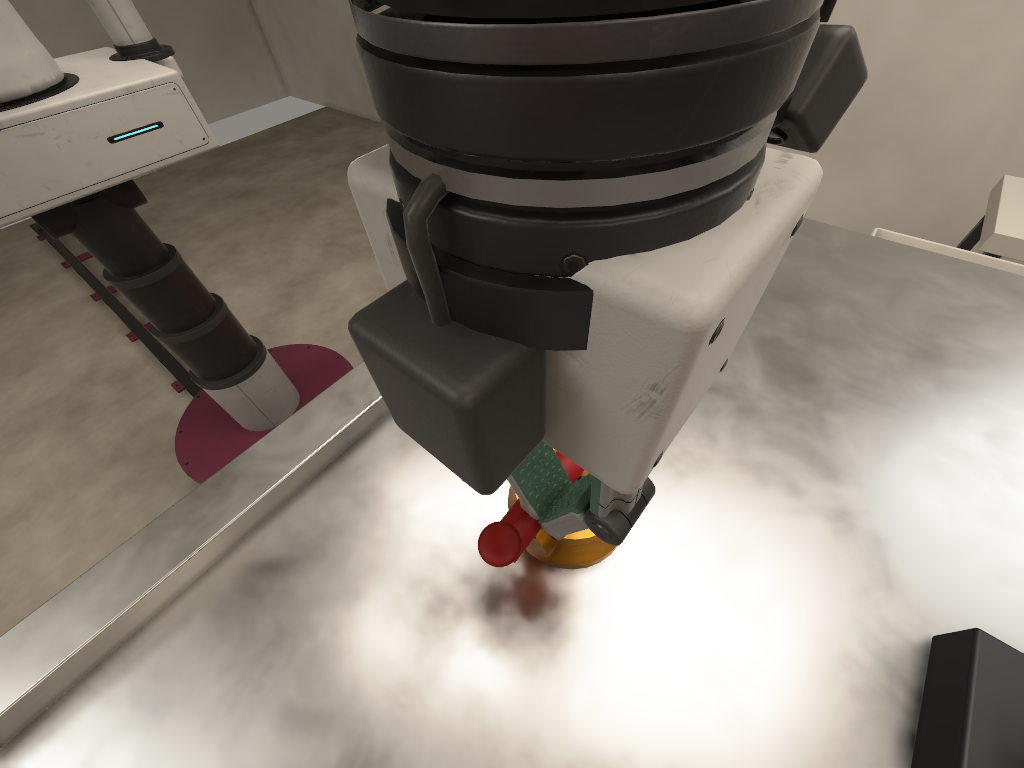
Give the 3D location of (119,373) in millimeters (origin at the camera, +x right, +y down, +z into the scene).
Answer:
(-1522, -41, 1580)

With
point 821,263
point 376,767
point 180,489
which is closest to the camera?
point 376,767

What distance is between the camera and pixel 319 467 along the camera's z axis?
0.987 feet

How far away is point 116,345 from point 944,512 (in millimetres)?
2394

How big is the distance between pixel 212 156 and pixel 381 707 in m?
3.806

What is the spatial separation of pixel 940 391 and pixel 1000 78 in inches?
67.70

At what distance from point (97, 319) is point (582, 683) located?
2.487 metres

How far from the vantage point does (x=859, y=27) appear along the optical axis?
4.372 feet

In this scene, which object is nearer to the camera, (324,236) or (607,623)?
(607,623)

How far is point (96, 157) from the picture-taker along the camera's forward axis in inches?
21.46

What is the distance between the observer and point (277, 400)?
40.33 inches

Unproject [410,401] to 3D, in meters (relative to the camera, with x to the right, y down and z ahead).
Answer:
(-0.019, 0.003, 0.075)

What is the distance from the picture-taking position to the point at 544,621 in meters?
0.235

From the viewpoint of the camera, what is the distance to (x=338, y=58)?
9.703 ft

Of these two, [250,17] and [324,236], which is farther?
[250,17]

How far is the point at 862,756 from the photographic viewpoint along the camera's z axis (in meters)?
0.193

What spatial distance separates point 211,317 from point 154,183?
9.049 feet

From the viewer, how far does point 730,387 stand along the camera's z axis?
0.331m

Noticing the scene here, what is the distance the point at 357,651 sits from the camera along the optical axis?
0.231m

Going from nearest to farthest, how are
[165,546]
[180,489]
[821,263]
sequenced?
[165,546], [821,263], [180,489]

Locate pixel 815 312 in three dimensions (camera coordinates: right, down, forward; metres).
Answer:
(0.282, -0.066, 0.379)

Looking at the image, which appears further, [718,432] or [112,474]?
[112,474]

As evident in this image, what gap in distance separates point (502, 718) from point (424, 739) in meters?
0.040
